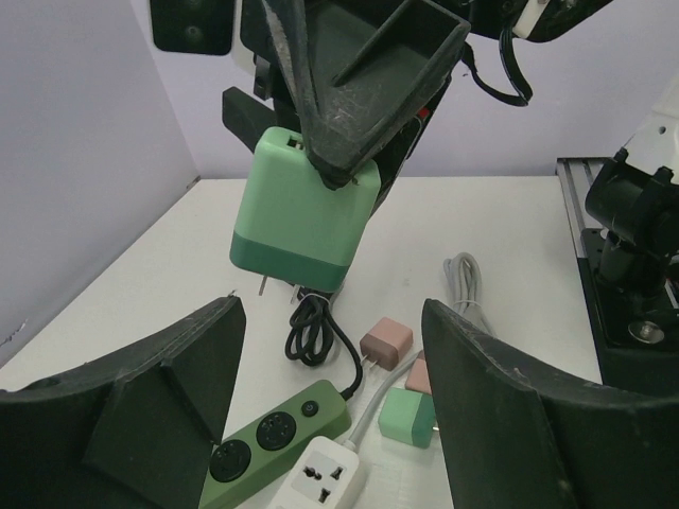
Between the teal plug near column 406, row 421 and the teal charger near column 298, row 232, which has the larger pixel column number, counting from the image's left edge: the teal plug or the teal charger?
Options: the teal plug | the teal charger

the teal plug

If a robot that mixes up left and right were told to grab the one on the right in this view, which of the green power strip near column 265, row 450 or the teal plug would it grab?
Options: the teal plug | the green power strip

the green power strip

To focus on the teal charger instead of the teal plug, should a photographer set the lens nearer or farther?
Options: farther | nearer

nearer

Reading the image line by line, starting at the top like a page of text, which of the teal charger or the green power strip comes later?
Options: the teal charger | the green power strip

the green power strip

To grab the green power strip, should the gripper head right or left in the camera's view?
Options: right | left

left

